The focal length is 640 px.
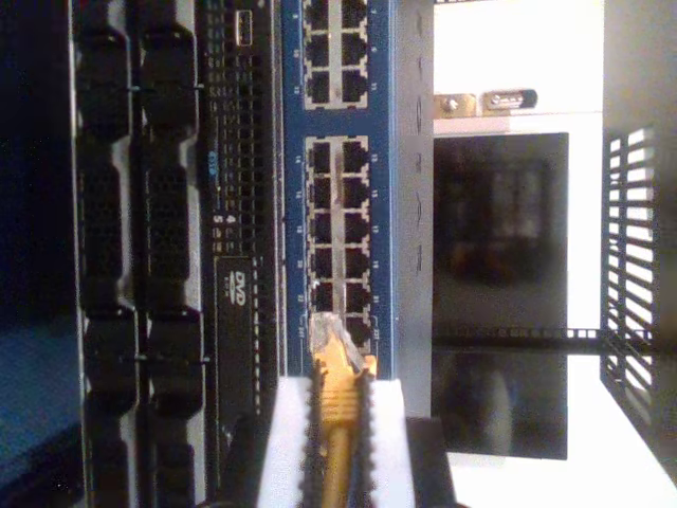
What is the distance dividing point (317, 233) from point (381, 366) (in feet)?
0.198

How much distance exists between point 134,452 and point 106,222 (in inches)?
3.72

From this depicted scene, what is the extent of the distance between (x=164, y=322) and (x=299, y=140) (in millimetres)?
93

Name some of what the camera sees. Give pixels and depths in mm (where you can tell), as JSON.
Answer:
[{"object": "cable", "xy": [336, 424]}, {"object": "blue switch", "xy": [344, 180], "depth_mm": 260}]

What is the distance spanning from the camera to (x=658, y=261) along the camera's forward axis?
1.452 ft

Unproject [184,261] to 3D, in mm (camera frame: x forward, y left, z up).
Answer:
(258, 65, -4)

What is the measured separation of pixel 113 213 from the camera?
259mm

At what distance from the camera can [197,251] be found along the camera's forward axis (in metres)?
0.259

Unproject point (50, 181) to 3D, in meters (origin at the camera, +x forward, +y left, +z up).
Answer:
(0.416, 0.190, 0.045)

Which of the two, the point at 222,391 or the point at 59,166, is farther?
the point at 59,166

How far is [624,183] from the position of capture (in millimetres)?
556

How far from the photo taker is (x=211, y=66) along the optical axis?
255 millimetres

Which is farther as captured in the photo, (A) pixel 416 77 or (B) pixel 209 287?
(A) pixel 416 77

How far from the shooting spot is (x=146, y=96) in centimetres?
25.7

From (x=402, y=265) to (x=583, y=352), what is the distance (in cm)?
75.6

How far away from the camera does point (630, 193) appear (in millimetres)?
531

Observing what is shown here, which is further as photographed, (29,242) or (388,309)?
(29,242)

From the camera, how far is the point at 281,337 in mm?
264
